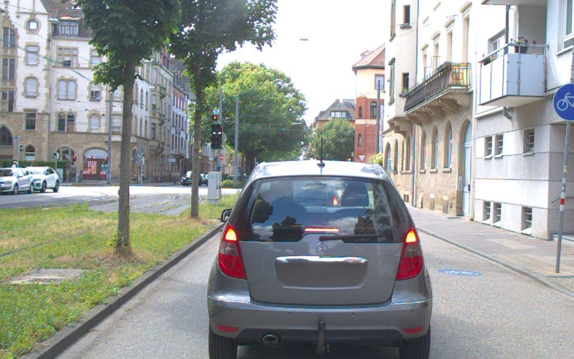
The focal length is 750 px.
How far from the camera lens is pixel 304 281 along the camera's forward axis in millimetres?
5542

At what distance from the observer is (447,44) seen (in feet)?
105

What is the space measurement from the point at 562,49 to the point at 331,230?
1472cm

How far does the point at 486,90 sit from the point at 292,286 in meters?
16.8

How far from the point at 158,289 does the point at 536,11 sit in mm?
15881

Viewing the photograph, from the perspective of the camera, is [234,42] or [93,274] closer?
[93,274]

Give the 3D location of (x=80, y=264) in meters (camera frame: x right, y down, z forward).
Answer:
(-3.04, 1.19, 11.26)

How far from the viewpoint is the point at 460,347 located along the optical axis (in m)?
6.54

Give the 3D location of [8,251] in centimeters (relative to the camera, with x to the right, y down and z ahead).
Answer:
(-495, 123, 1366)

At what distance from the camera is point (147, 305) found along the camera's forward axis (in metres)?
8.67

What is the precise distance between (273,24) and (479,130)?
908 cm

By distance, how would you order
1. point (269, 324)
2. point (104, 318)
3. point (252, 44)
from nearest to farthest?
point (269, 324)
point (104, 318)
point (252, 44)

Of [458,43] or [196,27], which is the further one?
[458,43]

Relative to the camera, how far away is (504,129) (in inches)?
901

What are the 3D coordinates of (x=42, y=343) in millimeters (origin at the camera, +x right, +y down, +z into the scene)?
(-1991, 1274, 6240)

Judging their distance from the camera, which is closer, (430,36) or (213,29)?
(213,29)

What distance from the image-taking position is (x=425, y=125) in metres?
37.0

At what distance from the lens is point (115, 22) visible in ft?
36.8

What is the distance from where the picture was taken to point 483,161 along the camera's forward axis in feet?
83.0

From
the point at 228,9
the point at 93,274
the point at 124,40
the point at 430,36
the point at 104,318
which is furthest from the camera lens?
the point at 430,36

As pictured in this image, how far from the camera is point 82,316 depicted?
748 cm

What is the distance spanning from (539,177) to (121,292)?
1374cm

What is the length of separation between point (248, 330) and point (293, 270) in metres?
0.53
